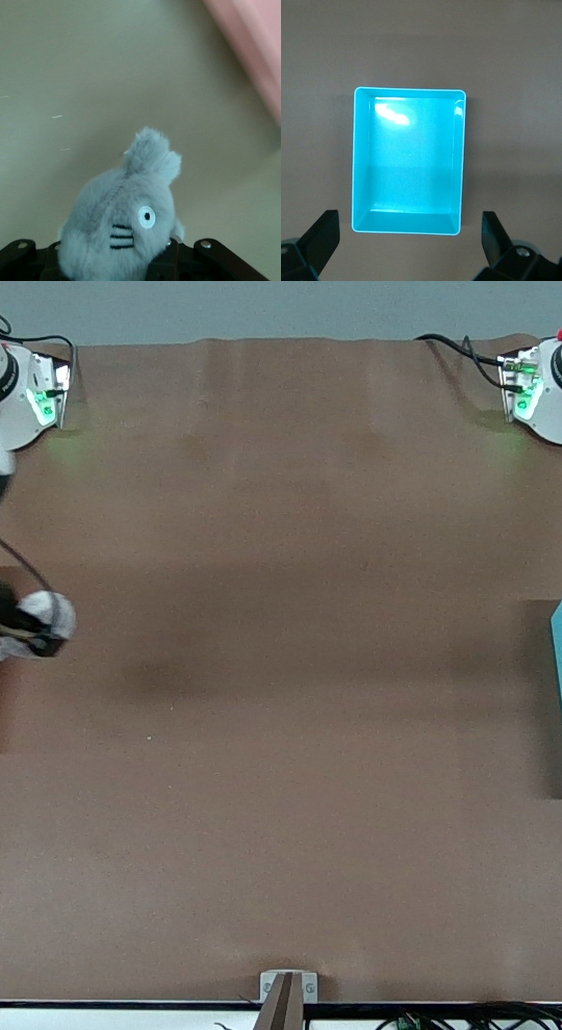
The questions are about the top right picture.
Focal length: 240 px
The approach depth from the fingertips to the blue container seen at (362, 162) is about 41.4cm.
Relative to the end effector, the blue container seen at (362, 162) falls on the left.
